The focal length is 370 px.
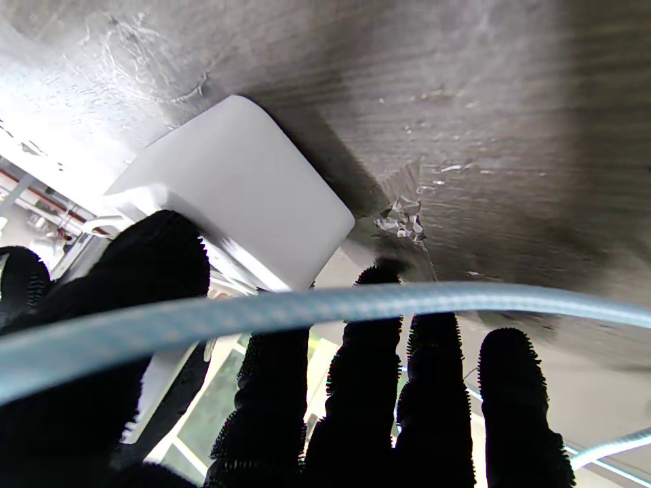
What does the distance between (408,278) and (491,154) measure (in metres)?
0.08

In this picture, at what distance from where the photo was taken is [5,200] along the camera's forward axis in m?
1.64

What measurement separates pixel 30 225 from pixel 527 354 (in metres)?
2.15

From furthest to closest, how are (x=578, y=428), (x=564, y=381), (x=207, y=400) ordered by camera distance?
1. (x=207, y=400)
2. (x=578, y=428)
3. (x=564, y=381)

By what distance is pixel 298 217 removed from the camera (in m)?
0.09

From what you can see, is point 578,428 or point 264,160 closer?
point 264,160

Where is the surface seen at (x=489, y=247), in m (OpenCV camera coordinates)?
(0.039, 0.001, 0.087)

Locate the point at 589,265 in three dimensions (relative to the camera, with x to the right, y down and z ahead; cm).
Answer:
(5.3, 0.4, 7.2)

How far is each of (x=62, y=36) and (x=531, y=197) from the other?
0.445 ft

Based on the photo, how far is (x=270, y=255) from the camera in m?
0.09

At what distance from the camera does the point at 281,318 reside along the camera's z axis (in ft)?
0.20

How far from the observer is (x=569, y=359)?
121mm

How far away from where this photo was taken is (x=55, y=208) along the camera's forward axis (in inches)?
69.94

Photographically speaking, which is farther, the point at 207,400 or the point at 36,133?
the point at 207,400

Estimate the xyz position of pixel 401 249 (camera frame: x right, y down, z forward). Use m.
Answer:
(0.025, 0.002, 0.118)

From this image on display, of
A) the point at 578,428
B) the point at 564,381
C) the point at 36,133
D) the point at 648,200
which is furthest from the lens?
the point at 36,133

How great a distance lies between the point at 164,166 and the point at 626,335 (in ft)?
0.39

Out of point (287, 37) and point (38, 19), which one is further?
point (38, 19)

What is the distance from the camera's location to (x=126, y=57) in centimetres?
10.5

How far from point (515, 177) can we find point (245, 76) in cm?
5.7

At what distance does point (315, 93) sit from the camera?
0.07 metres

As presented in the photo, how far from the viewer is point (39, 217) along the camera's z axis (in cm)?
174.7

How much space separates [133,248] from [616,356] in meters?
0.13
